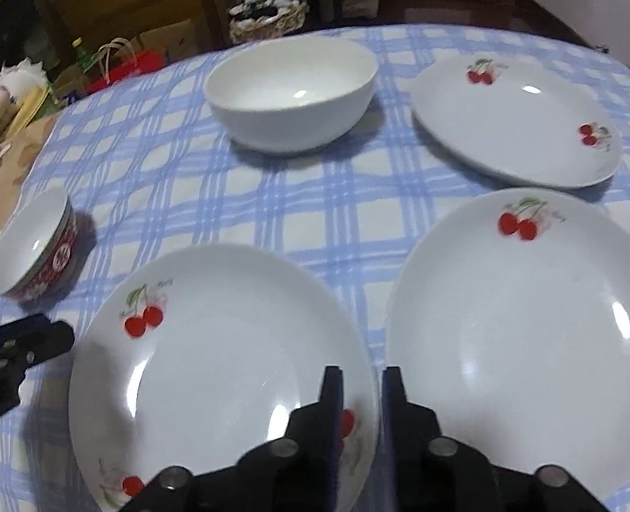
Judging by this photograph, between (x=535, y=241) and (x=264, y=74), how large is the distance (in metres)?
0.264

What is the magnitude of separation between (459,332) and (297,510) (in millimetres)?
155

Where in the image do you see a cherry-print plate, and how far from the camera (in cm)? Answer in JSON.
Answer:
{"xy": [222, 365], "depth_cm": 19.9}

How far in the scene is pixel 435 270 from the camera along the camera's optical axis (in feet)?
0.638

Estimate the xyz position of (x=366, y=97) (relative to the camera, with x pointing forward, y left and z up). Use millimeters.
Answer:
(244, -35, 116)

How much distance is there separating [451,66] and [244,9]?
1113 millimetres

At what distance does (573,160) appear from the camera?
238mm

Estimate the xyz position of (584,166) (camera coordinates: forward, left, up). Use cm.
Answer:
(23.2, -21.9, 8.0)

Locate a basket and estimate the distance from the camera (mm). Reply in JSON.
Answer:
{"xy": [269, 23], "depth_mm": 1041}

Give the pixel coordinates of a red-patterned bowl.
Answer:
(35, 254)

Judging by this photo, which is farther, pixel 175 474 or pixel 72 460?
pixel 72 460

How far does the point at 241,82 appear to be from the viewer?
0.292 meters

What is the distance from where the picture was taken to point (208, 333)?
210mm

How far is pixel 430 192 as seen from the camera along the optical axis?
0.234 meters

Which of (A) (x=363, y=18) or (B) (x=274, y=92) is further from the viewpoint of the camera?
(A) (x=363, y=18)

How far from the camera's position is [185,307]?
21.6 cm

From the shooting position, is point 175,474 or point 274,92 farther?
point 274,92

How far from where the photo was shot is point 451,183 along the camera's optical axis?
0.234 m

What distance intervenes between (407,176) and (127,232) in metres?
0.226

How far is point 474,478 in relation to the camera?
58mm

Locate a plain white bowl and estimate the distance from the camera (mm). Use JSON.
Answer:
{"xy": [293, 96], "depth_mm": 308}
